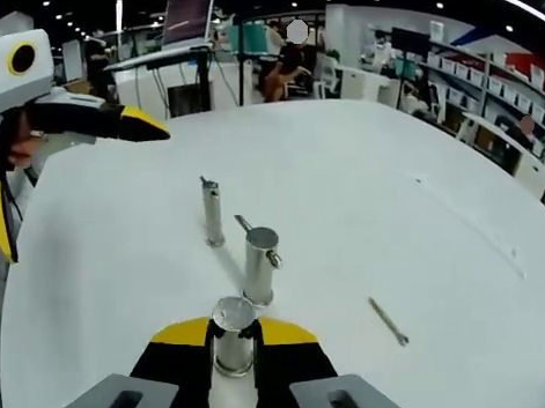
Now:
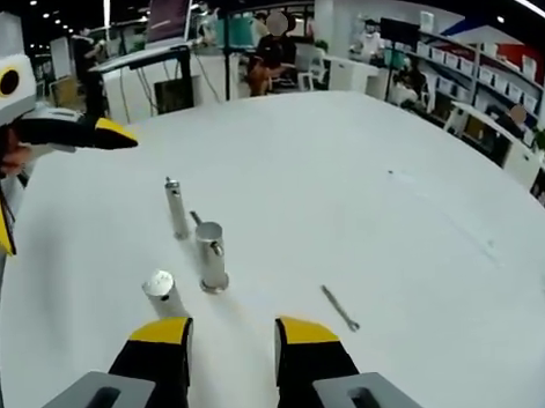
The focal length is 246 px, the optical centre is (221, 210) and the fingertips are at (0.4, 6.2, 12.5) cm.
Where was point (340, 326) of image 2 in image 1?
[389, 339]
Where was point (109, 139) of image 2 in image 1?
[136, 129]
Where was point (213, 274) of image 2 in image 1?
[258, 287]
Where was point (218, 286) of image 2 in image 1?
[260, 301]
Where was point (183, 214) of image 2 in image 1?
[219, 218]
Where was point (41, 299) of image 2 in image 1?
[48, 302]
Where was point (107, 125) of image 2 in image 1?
[134, 113]
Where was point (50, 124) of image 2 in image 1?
[68, 110]
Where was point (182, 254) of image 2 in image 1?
[216, 263]
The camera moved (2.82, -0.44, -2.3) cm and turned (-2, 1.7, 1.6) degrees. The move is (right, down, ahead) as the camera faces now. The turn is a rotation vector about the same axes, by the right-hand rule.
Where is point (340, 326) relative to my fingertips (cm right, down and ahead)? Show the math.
In image 1: (389, 339)
Lens distortion: too large to triangulate
Depth ≈ 16.6 cm
Right of the camera ≈ 9.6 cm
Down from the camera ≈ 9.3 cm
Offset = (right, down, depth) − fingertips = (9.6, 9.3, 16.6) − (0.4, 6.2, 12.5) = (9.2, 3.1, 4.1) cm
Is that point where the fingertips would close? no
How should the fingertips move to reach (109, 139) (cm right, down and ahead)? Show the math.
In image 1: (136, 129)
Lens distortion: too large to triangulate
Depth ≈ 21.2 cm
Right of the camera ≈ -10.8 cm
Down from the camera ≈ -6.9 cm
Offset = (right, down, depth) − fingertips = (-10.8, -6.9, 21.2) − (0.4, 6.2, 12.5) = (-11.2, -13.1, 8.7) cm
Is that point where the fingertips would close? no
